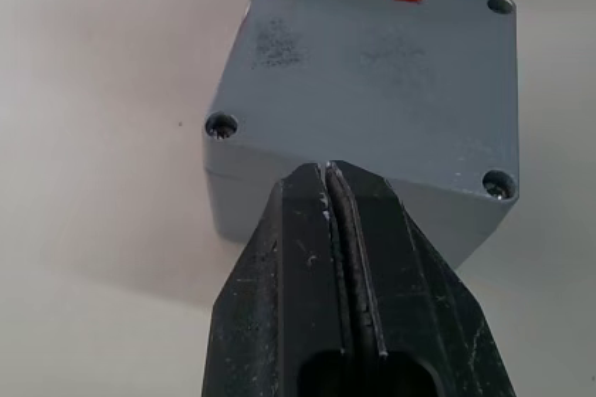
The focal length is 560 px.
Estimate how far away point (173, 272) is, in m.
0.157
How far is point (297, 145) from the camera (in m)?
0.124
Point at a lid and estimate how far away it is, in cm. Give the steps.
Location: (383, 80)
Edges: (227, 65), (516, 85)
Span in pixels = √((516 - 227)² + (85 - 65)²) = 290 px
Physical span ≈ 7.1 cm
Depth = focal length · physical span / span in pixels = 560 · 7.1 / 290 = 13.7 cm
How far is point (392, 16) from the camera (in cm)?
14.9
